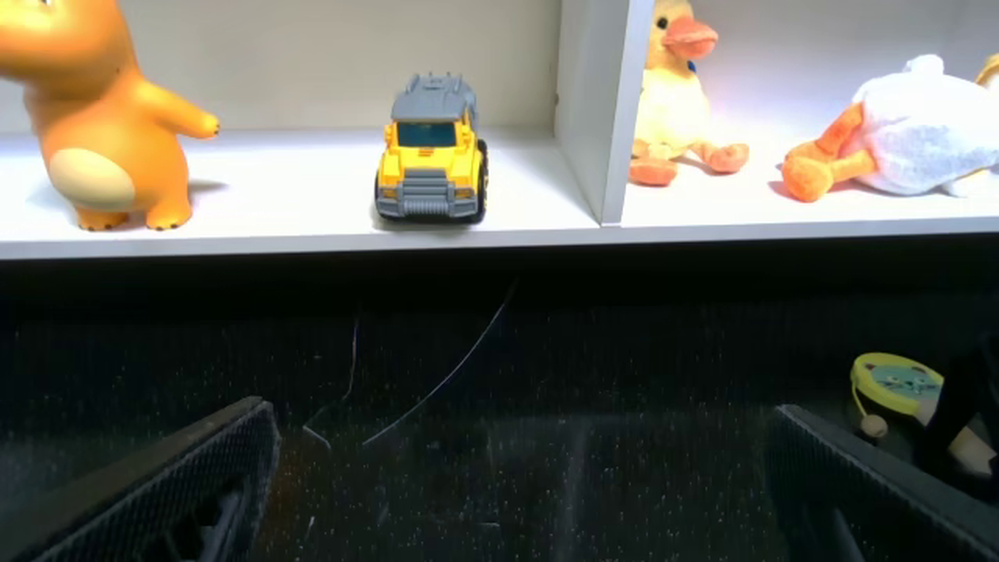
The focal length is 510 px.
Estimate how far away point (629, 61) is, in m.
0.253
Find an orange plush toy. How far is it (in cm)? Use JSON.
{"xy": [110, 119], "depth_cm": 26.2}
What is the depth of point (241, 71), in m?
0.427
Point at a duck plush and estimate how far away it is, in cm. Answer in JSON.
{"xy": [910, 142], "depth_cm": 30.6}
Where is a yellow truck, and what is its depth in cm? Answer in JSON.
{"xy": [431, 180], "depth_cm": 27.0}
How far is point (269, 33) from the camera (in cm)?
41.2
